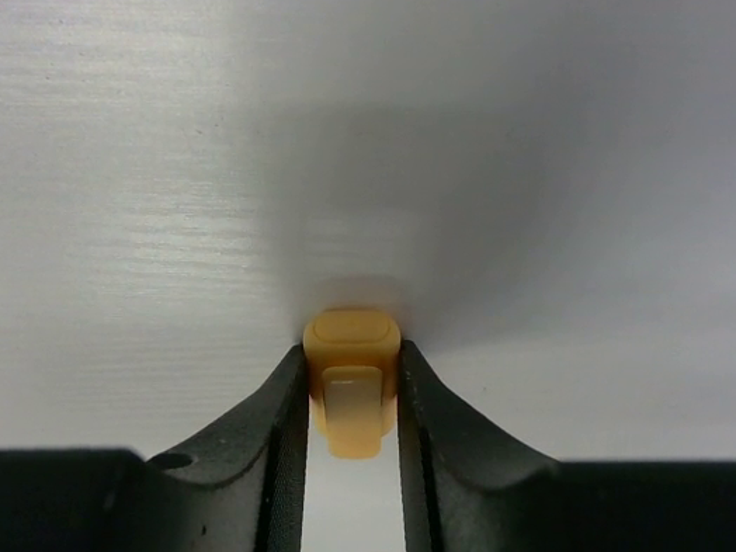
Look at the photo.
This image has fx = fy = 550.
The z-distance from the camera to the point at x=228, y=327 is 142 millimetres.
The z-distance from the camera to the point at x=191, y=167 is 109 millimetres.
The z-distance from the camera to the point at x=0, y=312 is 134 millimetres.
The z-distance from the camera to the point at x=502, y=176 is 114 millimetres.
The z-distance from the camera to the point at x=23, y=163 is 107 millimetres.
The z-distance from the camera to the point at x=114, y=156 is 107 millimetres.
